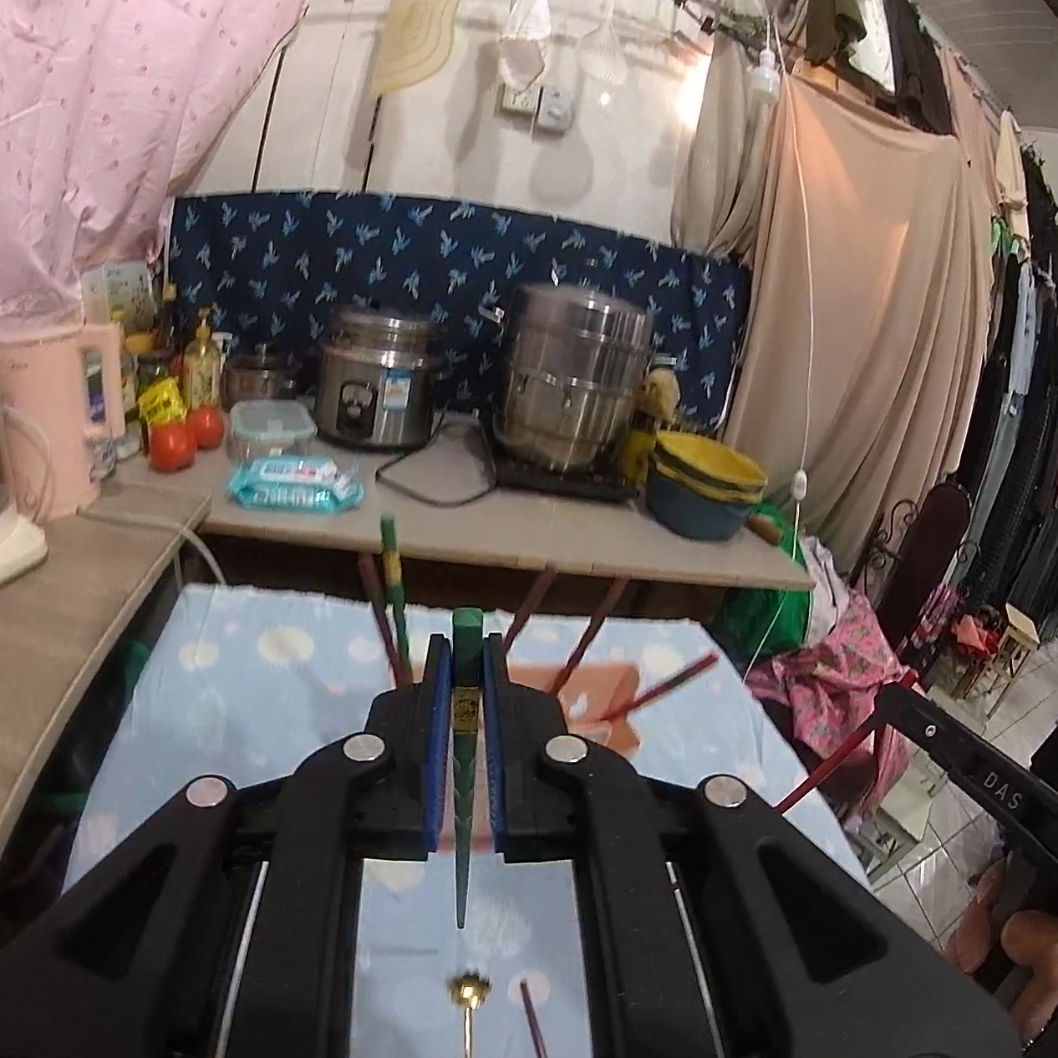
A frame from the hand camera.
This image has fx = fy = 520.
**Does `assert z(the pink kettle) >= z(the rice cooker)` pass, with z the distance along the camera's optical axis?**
No.

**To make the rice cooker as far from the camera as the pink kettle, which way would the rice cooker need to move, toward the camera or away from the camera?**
Toward the camera.

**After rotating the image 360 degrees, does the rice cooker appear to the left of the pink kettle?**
No.

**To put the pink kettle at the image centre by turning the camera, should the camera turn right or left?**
Left.

